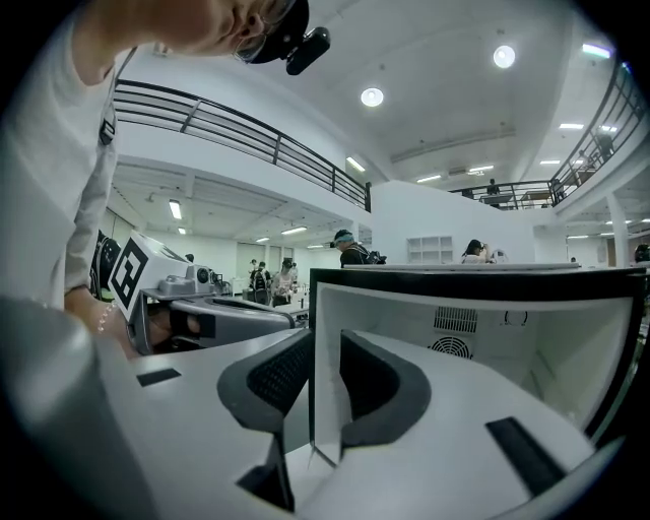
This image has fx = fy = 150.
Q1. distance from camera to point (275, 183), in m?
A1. 2.250 m.

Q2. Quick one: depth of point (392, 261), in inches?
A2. 148.5 in.

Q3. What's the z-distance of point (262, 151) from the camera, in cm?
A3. 226.0 cm.

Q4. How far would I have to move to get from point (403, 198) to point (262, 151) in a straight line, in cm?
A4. 348.4 cm.

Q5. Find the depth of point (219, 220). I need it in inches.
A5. 164.8 in.

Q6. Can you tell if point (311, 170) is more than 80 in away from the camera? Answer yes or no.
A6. Yes.

